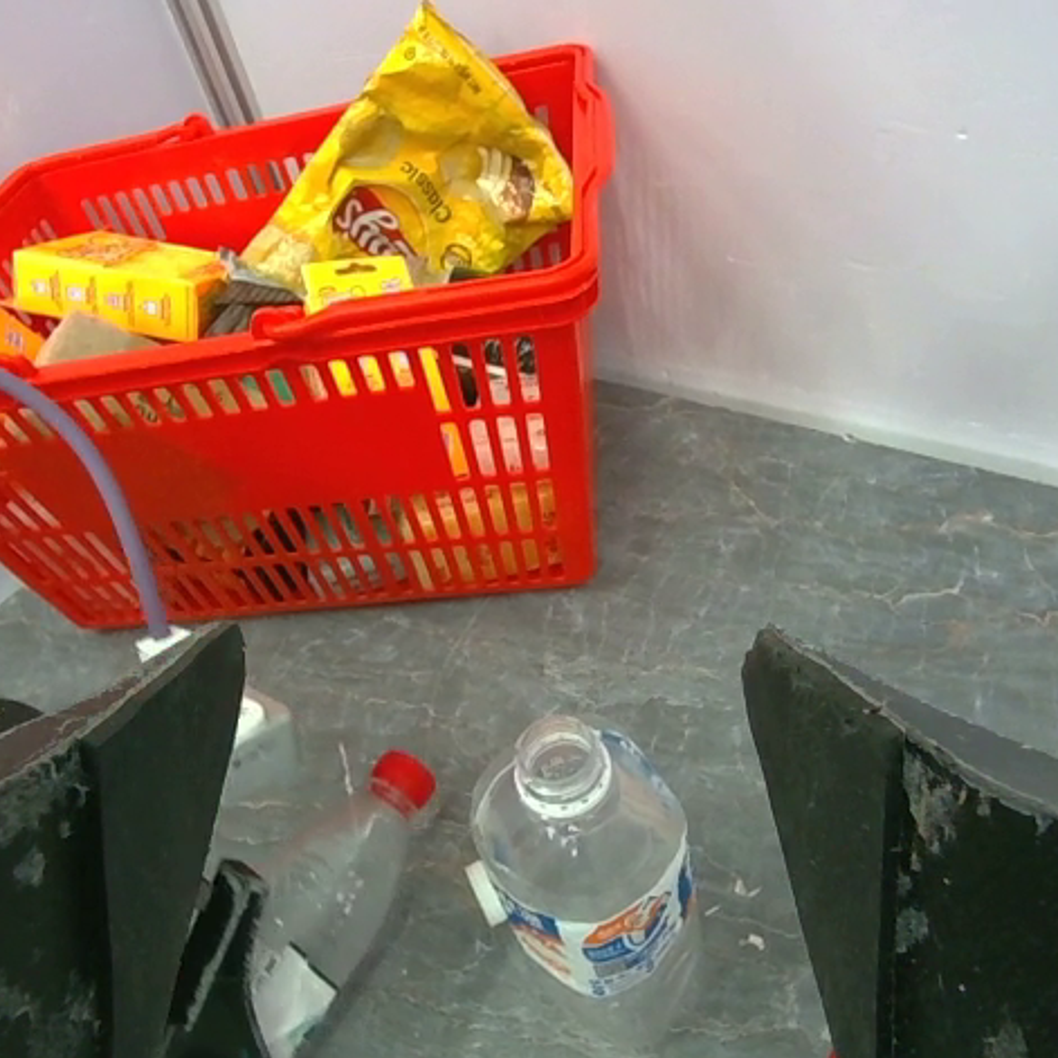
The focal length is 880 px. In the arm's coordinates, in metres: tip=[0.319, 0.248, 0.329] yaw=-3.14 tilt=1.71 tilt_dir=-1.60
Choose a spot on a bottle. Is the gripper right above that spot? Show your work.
Bottle: pixel (331, 877)
Spot straight below the gripper: below the picture
Error right in the picture ≈ -0.137 m
Error up in the picture ≈ 0.102 m
Picture right, in the arm's axes = (cos(yaw), sin(yaw)) = (cos(-3.14), sin(-3.14)) = (-1.000, -0.002)
Picture up, in the arm's axes = (-sin(yaw), cos(yaw)) = (0.002, -1.000)
Move = error right · picture right + error up · picture up = -0.137 · (-1.000, -0.002) + 0.102 · (0.002, -1.000) = (0.137, -0.102) m
Target = tip + move = (0.319, 0.248) + (0.137, -0.102) = (0.456, 0.146) m
Distance to move = √(0.137² + (-0.102)²) = 0.171 m
Lined up (within 0.02 m)? 0.171 ≥ 0.02, so no
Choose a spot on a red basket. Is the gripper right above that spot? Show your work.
Red basket: pixel (335, 459)
Spot straight below the gripper: below the picture
Error right in the picture ≈ -0.122 m
Error up in the picture ≈ 0.288 m
Picture right, in the arm's axes = (cos(yaw), sin(yaw)) = (cos(-3.14), sin(-3.14)) = (-1.000, -0.002)
Picture up, in the arm's axes = (-sin(yaw), cos(yaw)) = (0.002, -1.000)
Move = error right · picture right + error up · picture up = -0.122 · (-1.000, -0.002) + 0.288 · (0.002, -1.000) = (0.123, -0.288) m
Target = tip + move = (0.319, 0.248) + (0.123, -0.288) = (0.442, -0.040) m
Distance to move = √(0.123² + (-0.288)²) = 0.313 m
Lined up (within 0.02 m)? 0.313 ≥ 0.02, so no
